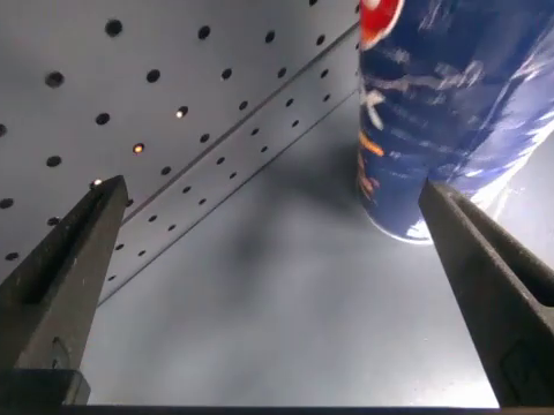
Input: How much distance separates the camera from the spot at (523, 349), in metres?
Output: 0.08 m
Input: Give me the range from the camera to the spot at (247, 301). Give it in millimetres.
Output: 213 mm
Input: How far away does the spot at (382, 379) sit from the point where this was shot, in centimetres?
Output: 19 cm
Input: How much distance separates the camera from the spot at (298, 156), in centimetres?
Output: 24 cm
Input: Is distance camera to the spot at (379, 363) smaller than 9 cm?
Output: no
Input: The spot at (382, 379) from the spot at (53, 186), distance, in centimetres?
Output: 18 cm
